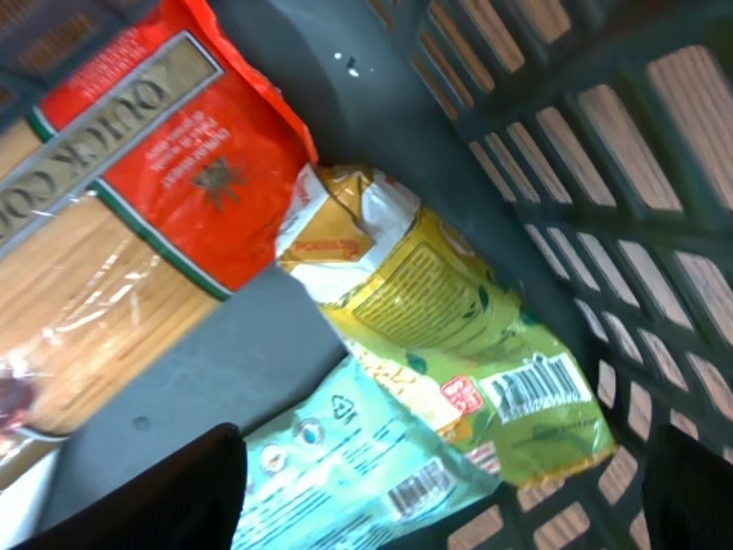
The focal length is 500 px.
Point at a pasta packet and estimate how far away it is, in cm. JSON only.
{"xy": [440, 333], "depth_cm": 15.6}
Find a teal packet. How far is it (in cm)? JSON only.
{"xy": [359, 475], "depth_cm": 20.0}
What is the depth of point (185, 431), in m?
0.214
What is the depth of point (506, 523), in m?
0.200
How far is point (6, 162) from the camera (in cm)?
15.5
